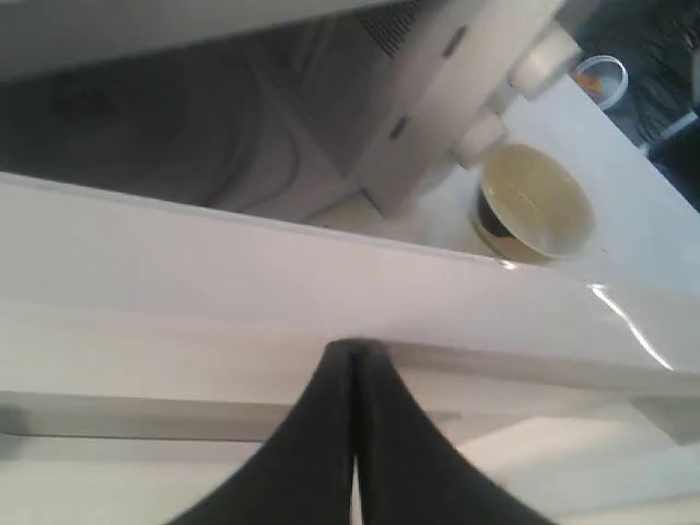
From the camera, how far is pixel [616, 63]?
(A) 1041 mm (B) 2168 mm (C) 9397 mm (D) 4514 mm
B

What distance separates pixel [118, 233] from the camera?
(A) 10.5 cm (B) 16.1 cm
A

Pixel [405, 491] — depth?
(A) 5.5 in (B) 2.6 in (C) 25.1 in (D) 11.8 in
B

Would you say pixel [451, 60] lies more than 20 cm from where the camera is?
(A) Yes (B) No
A

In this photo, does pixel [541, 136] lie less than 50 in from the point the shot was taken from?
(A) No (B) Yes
B

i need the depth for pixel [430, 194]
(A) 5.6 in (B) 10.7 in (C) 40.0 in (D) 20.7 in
D

